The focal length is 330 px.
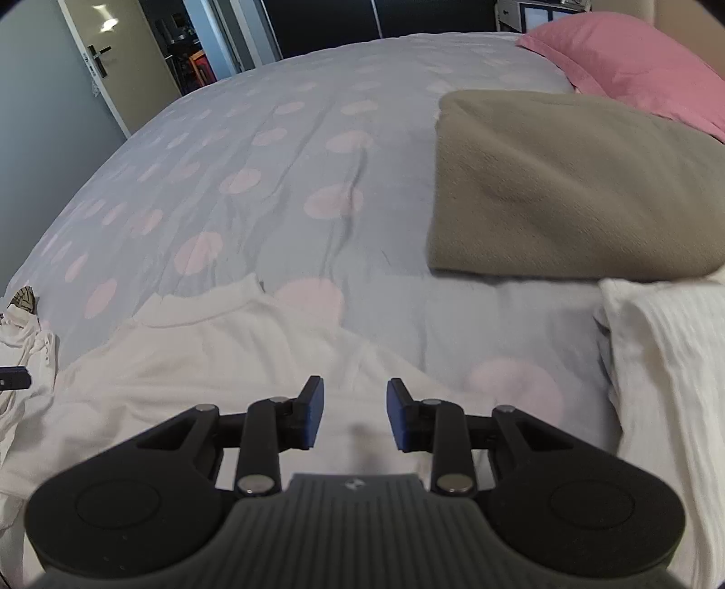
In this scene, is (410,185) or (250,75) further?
(250,75)

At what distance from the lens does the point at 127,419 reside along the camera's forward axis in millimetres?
243

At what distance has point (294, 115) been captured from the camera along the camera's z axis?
60.0cm

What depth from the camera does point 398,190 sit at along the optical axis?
0.368m

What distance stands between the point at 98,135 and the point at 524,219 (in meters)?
2.336

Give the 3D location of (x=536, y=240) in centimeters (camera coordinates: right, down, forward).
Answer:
(14.0, -5.0, 23.4)

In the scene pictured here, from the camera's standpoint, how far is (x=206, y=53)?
8.748 feet

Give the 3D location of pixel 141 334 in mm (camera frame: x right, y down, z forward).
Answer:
(-233, 32, 314)

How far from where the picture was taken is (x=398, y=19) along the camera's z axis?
1550mm

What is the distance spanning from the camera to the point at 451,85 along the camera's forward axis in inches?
21.99

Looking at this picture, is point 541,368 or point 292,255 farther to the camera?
point 292,255

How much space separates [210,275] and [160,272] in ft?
0.302

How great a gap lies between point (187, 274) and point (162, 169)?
1.452ft

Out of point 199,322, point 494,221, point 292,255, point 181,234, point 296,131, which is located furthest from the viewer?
point 296,131

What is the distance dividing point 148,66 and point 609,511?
2876 millimetres

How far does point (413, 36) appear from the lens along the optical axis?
96.8 centimetres

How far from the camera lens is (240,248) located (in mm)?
367

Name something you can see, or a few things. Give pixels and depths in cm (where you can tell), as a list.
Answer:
- folded taupe fleece [567,199]: 21.4 cm
- folded white crinkled muslin [671,363]
